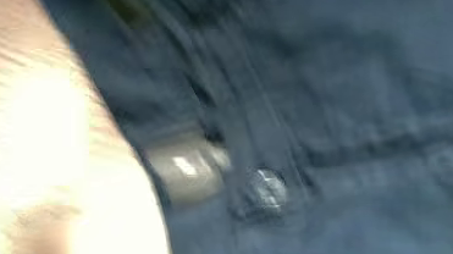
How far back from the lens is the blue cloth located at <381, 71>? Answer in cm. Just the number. 20.9
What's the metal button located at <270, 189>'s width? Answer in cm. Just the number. 1.9
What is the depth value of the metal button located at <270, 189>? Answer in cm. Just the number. 23.1
